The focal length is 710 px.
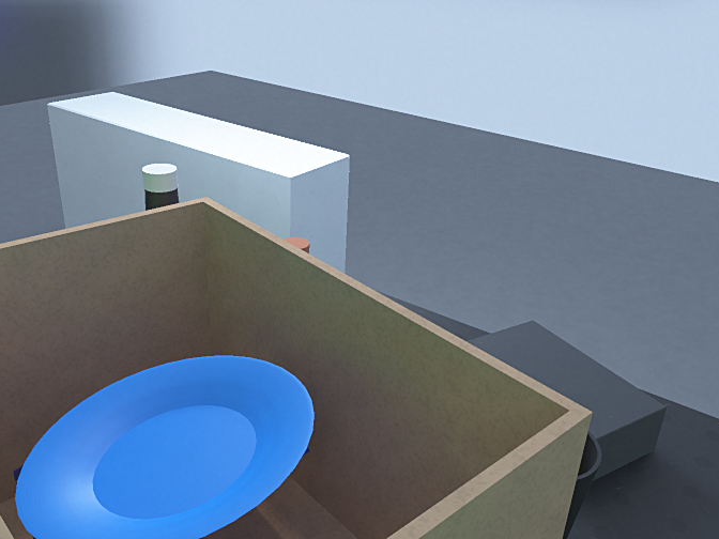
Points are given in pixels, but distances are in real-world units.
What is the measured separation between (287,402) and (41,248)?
23.4 centimetres

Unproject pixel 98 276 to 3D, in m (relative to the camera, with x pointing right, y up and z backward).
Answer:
(-0.205, -0.006, -0.564)

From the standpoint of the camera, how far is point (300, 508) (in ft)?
1.925

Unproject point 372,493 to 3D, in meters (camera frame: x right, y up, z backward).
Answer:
(0.010, -0.167, -0.527)

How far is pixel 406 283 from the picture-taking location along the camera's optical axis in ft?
9.541

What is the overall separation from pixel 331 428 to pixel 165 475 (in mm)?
172

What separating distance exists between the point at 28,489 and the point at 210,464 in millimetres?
96

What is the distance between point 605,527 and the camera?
1.920 ft

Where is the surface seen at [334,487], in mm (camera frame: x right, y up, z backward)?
(-20, -174, -567)

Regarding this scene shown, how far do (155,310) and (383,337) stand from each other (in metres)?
0.239

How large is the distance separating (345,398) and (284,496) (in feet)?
0.441

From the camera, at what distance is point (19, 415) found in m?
0.562

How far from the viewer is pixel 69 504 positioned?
0.379 meters

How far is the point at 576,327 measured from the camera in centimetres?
265.2

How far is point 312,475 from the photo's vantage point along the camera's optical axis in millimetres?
588

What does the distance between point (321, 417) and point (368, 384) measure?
7.8cm

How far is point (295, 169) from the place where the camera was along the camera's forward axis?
5.250 feet

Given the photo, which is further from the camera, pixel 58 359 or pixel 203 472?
pixel 58 359

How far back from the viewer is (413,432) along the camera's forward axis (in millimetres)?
470
